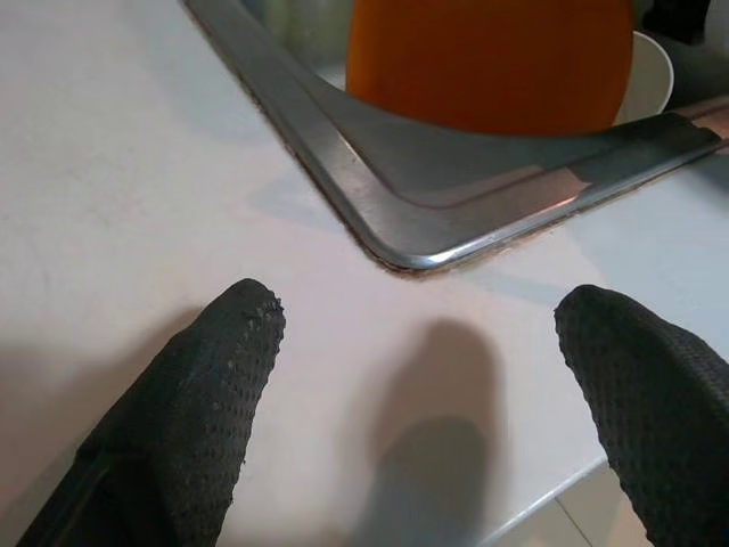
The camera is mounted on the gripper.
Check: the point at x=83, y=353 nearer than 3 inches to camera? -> No.
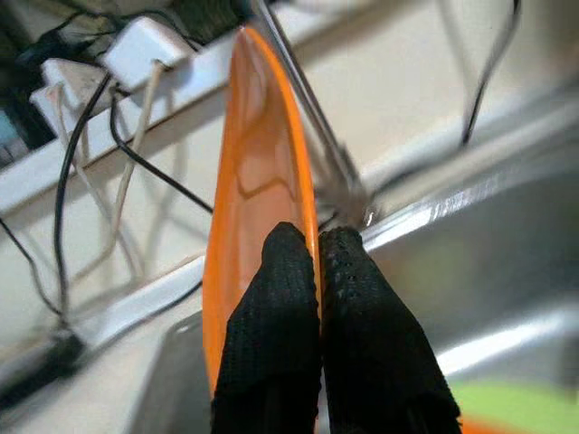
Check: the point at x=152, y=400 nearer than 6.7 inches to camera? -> No.
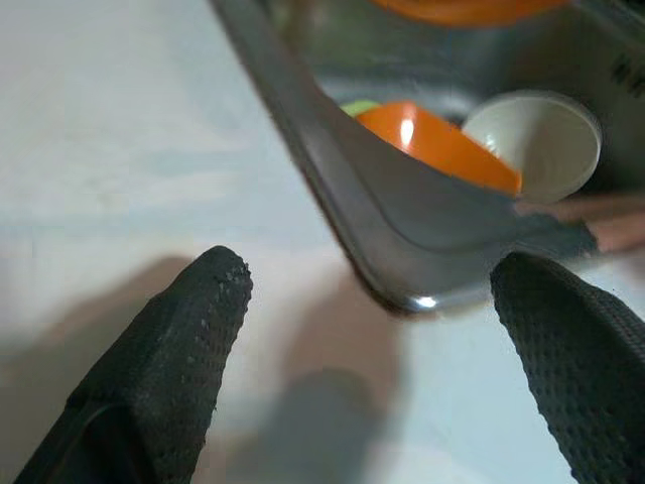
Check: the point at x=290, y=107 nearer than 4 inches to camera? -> No.
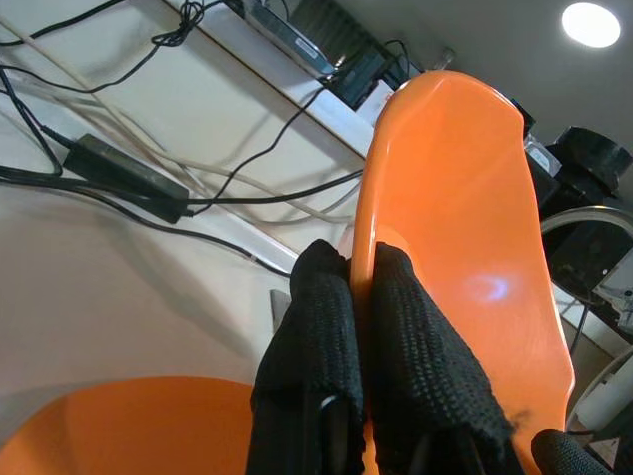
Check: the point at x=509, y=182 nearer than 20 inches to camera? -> Yes.
